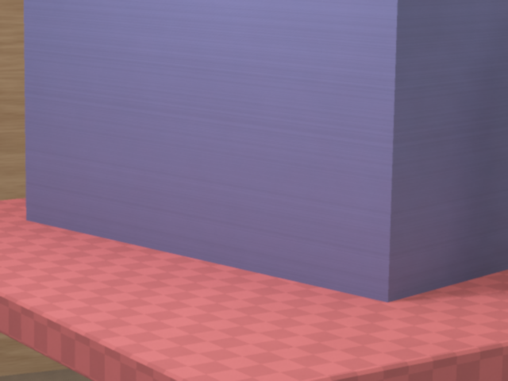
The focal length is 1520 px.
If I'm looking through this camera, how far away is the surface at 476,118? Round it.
111 cm

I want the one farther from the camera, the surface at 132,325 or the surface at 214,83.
the surface at 214,83

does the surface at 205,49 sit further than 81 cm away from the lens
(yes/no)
yes

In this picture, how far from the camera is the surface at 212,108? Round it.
115 cm

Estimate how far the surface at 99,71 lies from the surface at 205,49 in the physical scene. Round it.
12 cm

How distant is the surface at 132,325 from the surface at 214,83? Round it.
24 cm

